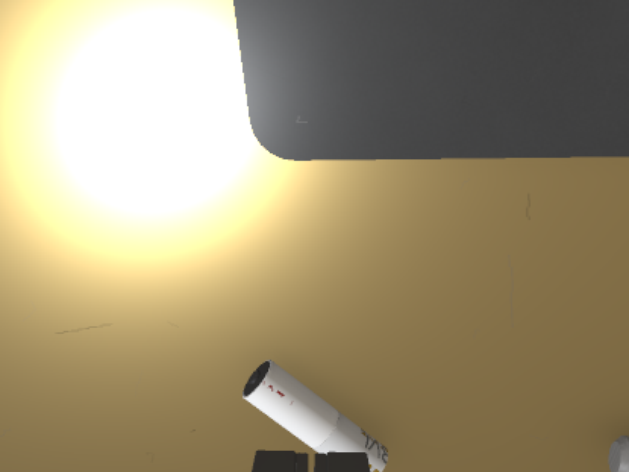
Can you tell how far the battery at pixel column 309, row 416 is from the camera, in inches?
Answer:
8 in
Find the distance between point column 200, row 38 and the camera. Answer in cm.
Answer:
15 cm
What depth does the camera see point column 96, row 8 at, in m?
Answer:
0.15 m
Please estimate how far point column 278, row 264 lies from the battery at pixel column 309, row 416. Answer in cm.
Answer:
5 cm
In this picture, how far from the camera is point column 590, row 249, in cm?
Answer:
16 cm
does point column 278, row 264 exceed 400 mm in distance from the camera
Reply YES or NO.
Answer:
NO
